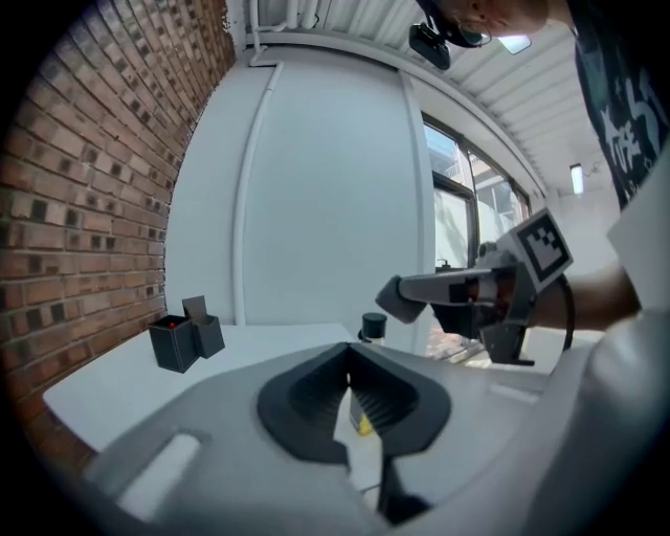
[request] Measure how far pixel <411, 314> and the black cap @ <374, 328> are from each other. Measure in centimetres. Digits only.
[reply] 4.9
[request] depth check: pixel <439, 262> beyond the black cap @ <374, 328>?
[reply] Yes.
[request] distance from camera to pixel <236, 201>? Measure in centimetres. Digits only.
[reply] 56.4
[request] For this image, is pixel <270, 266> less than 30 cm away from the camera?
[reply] No.
